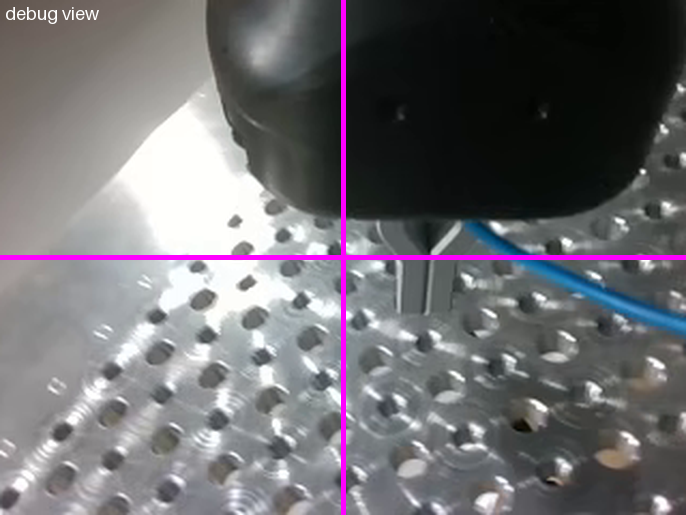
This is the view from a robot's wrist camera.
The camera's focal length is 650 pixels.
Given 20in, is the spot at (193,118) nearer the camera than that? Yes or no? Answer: yes
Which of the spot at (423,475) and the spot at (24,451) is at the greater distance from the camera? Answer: the spot at (24,451)
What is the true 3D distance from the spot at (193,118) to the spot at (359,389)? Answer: 5.7in
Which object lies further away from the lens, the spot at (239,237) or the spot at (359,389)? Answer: the spot at (239,237)
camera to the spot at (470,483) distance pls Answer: 5.6in
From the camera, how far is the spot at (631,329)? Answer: 6.1in
